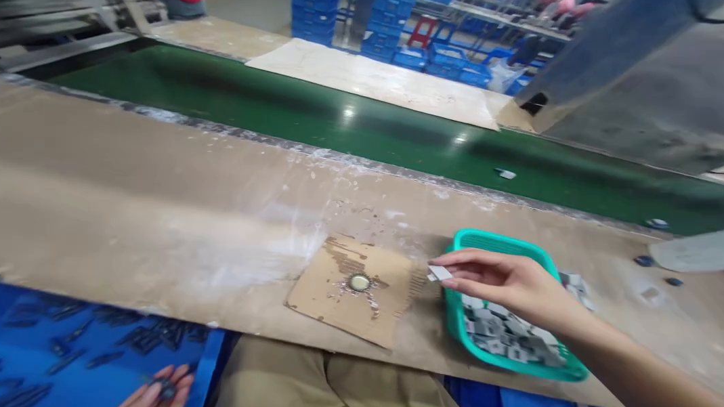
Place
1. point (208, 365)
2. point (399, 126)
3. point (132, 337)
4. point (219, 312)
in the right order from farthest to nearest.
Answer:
point (399, 126) → point (132, 337) → point (208, 365) → point (219, 312)

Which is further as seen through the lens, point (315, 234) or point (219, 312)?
point (315, 234)

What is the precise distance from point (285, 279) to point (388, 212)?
0.226m

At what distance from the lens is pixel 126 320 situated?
321 millimetres

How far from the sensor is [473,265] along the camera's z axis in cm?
25.7

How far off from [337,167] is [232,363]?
0.482 m

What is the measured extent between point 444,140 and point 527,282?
516 millimetres

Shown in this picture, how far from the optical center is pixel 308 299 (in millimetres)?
256

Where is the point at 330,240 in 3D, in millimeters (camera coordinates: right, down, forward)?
(-50, 76, 324)

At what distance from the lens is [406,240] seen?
36.8 cm

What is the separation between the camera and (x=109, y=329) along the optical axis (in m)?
0.308

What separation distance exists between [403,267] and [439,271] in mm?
93

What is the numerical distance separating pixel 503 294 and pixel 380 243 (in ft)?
0.580

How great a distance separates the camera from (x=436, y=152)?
0.568 meters

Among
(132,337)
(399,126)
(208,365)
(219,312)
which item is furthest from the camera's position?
(399,126)

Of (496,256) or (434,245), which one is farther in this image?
(434,245)

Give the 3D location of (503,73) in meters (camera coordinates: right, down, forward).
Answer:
(1.609, -1.989, 2.915)

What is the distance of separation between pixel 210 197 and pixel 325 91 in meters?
0.540

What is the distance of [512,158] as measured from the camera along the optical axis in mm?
649

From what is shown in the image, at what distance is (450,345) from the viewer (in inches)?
10.70

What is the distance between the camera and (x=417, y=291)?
0.302 metres

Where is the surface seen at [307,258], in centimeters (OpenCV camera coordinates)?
(-7.9, 10.5, 29.3)

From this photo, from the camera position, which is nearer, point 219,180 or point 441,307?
point 441,307
